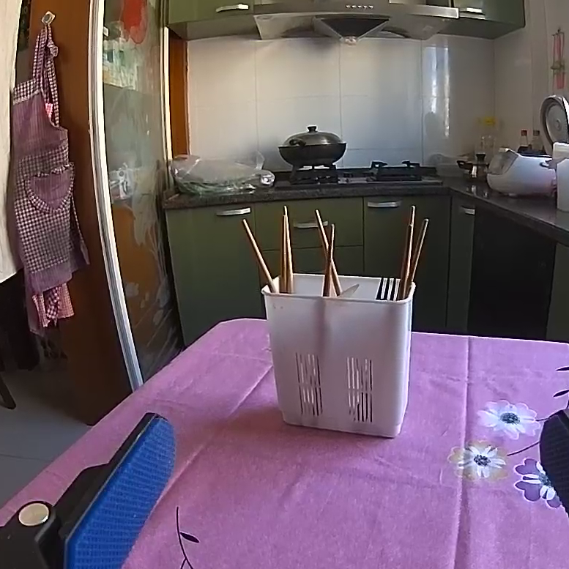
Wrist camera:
I need the width of the white divided utensil holder at pixel (x=341, y=349). Answer in cm. Answer: 13.8 centimeters
Report the depth value at the white divided utensil holder at pixel (x=341, y=349). Answer in cm. Answer: 42.9 centimeters
